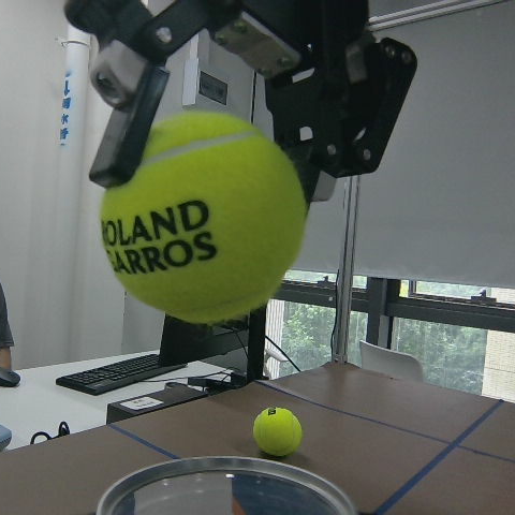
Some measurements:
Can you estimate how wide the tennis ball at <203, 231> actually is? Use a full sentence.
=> From the image, the width of the tennis ball at <203, 231> is estimated at 5.4 centimeters.
